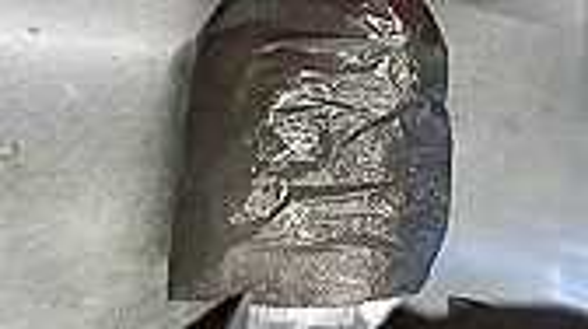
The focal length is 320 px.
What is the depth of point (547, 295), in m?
1.041
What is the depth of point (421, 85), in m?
0.300
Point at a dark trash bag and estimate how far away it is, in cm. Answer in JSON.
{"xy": [309, 222], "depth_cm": 26.1}
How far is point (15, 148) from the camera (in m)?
0.291
